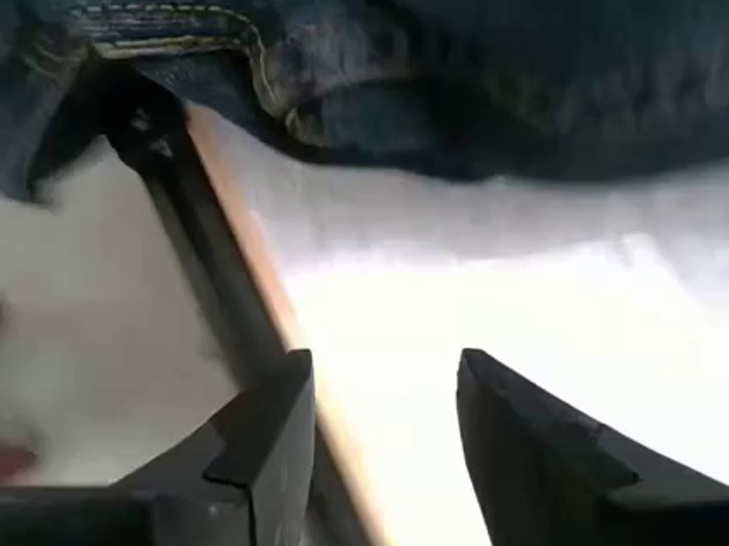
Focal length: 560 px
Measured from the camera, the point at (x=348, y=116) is 6.6in away.
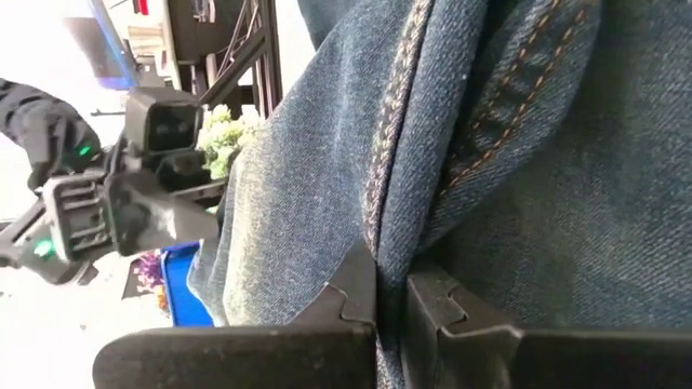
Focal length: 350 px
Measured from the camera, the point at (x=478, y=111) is 3.4in away.
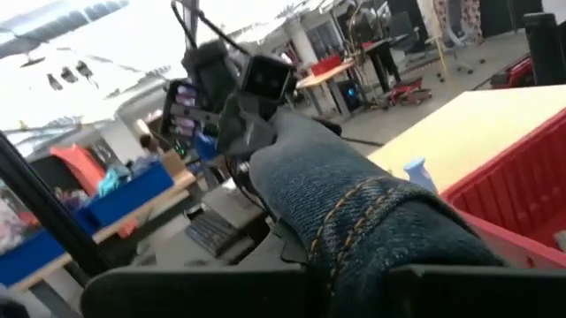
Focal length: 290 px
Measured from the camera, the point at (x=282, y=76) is 13.4in away.
